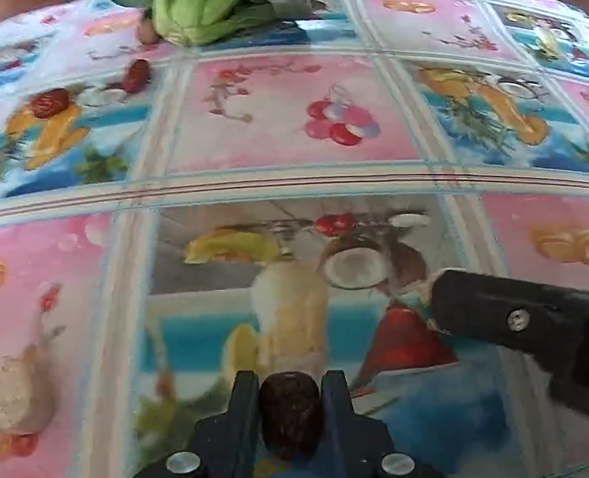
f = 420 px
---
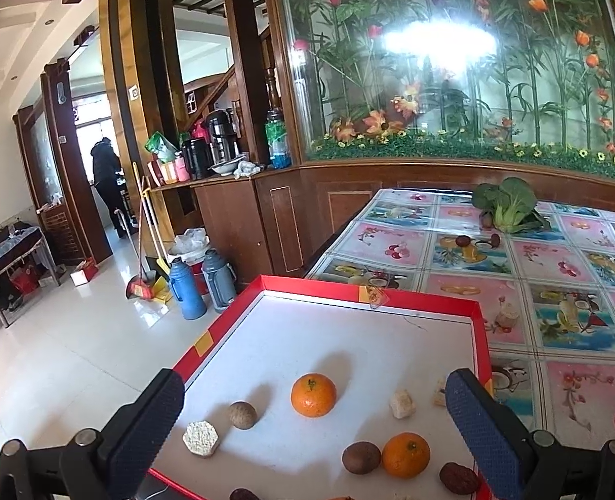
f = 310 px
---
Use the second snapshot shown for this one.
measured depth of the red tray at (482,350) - 23.5 cm
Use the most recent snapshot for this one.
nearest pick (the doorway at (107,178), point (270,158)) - point (270,158)
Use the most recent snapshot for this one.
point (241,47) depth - 136.4 cm
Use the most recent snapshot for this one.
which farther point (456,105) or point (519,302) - point (456,105)
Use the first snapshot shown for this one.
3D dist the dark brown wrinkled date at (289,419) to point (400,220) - 9.8 cm
